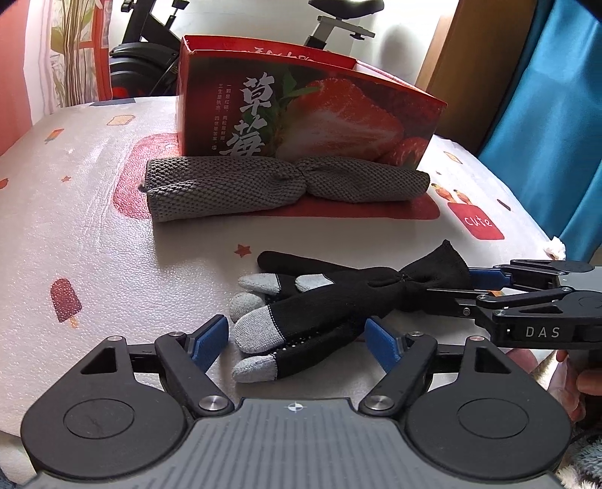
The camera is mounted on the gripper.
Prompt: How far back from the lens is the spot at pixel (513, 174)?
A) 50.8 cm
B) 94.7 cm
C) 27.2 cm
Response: A) 50.8 cm

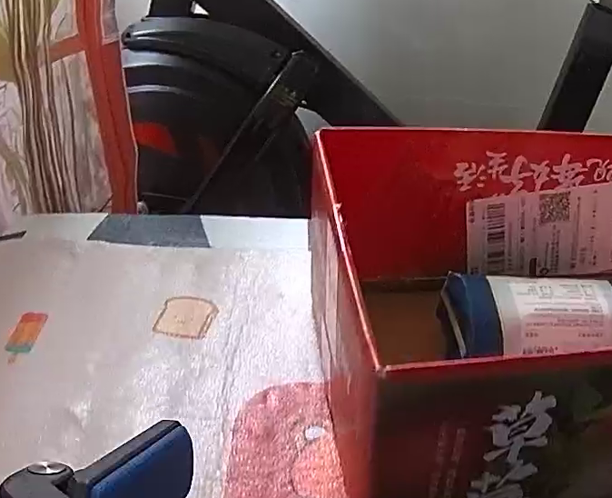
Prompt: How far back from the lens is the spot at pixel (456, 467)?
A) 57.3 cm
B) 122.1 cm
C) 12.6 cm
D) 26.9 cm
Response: D) 26.9 cm

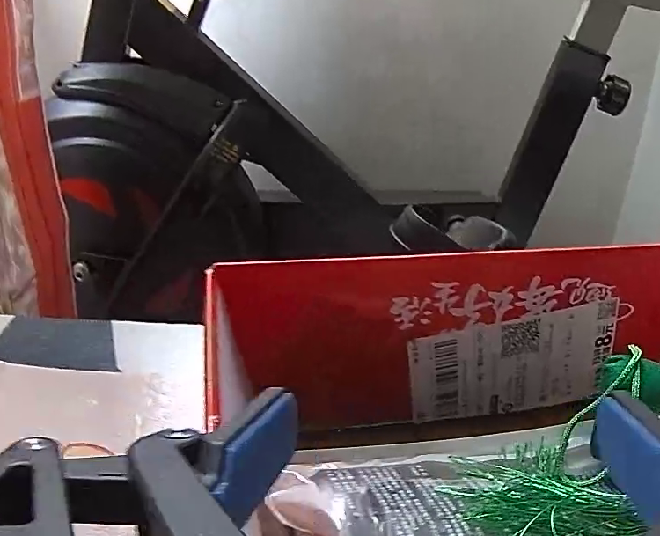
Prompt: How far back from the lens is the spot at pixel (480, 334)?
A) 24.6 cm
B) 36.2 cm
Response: B) 36.2 cm

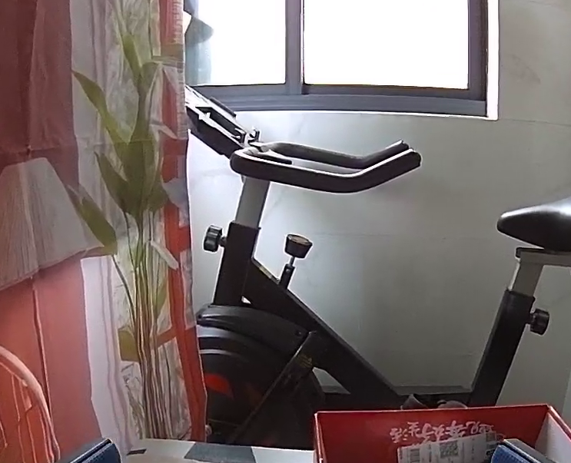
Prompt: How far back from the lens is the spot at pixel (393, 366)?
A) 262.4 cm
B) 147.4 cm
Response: B) 147.4 cm

